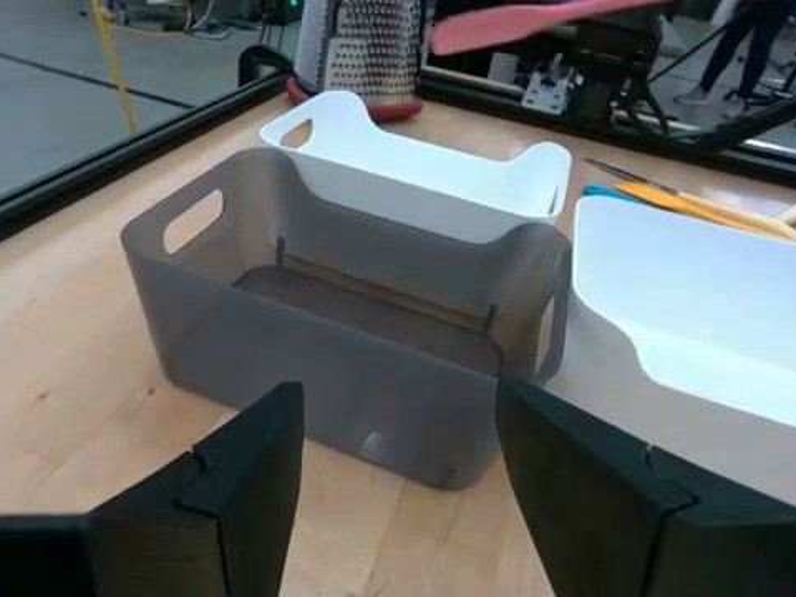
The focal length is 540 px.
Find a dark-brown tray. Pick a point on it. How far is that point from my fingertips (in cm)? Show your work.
Where the fingertips would meet: pixel (395, 398), depth ≈ 11.0 cm
Dark-brown tray: pixel (342, 339), depth ≈ 20.8 cm
Forward = object depth - fingertip depth = 20.8 - 11.0 = 9.8 cm
Right of the fingertips ≈ -1.1 cm
Down from the fingertips ≈ -0.6 cm
Total distance = √(forward² + right² + down²) = √(9.8² + (-1.1)² + (-0.6)²) = 9.9 cm
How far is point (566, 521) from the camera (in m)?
0.08
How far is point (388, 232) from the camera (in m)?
0.33
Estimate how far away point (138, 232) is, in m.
0.24
